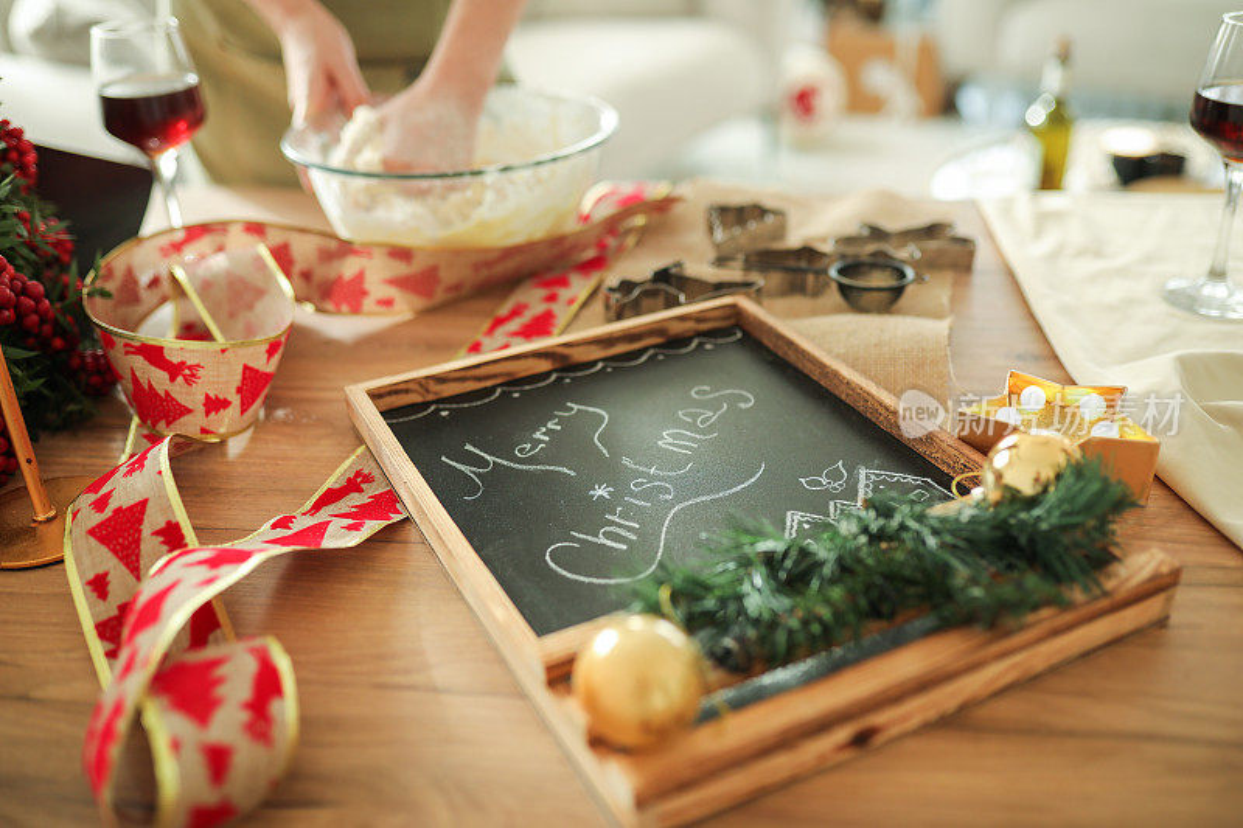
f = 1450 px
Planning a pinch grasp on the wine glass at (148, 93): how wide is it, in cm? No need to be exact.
7 centimeters
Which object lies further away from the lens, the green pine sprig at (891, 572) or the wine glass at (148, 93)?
the wine glass
